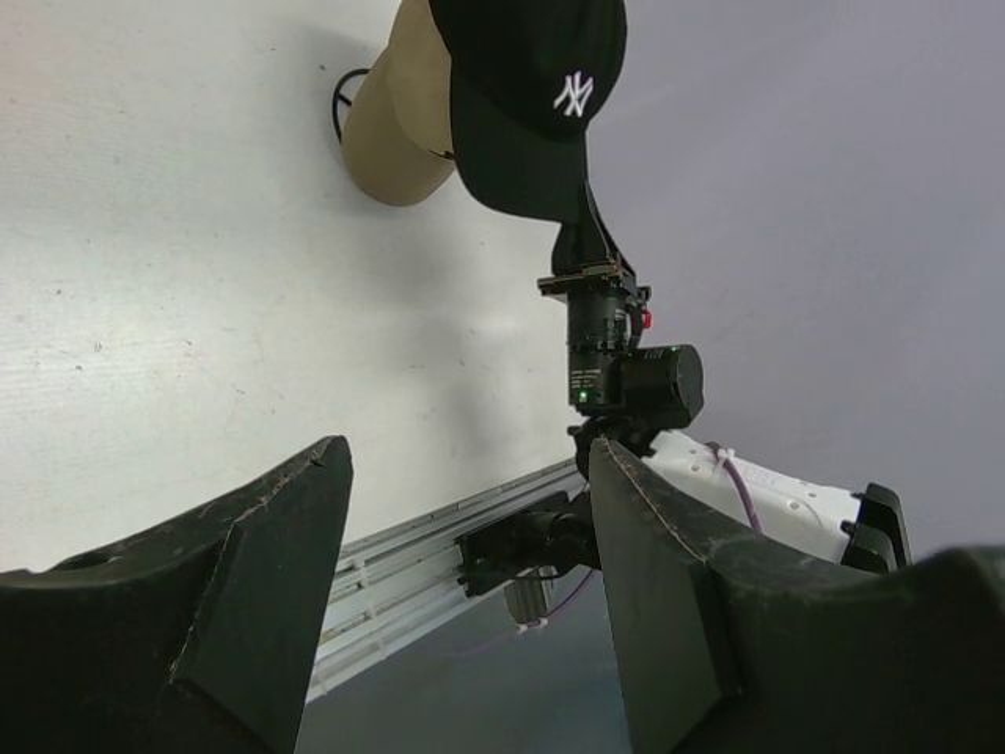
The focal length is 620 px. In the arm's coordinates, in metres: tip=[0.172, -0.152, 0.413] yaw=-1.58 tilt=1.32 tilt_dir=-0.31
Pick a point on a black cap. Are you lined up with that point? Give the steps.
Black cap: pixel (536, 63)
Where the gripper would land if it went straight down: (30, 521)
Gap right in the picture ≈ 0.203 m
Gap up in the picture ≈ 0.349 m
Picture right, in the arm's axes = (cos(yaw), sin(yaw)) = (cos(-1.58), sin(-1.58)) = (-0.009, -1.000)
Picture up, in the arm's axes = (-sin(yaw), cos(yaw)) = (1.000, -0.009)
Move = gap right · picture right + gap up · picture up = 0.203 · (-0.009, -1.000) + 0.349 · (1.000, -0.009) = (0.347, -0.206) m
Goal = tip + move = (0.172, -0.152) + (0.347, -0.206) = (0.519, -0.358) m
Length of the move = √(0.347² + (-0.206)²) = 0.404 m
Lined up (within 0.02 m)? 0.404 ≥ 0.02, so no
